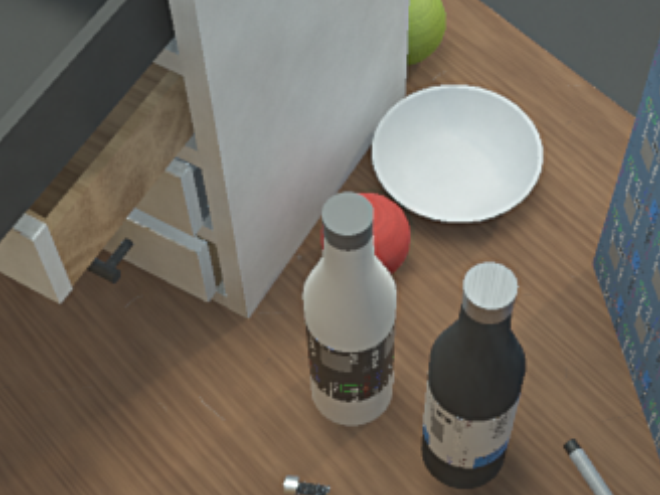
Which is farther out, the bottle at <351, 316> or the bowl at <457, 153>?
A: the bowl
B: the bottle
-> A: the bowl
Does the pen at <602, 491> fall at a range of less than 400 millimetres from the camera?
A: Yes
B: No
-> B: No
please estimate depth for pixel <53, 242>
A: 1538 millimetres
B: 682 millimetres
C: 1025 millimetres
-> B: 682 millimetres
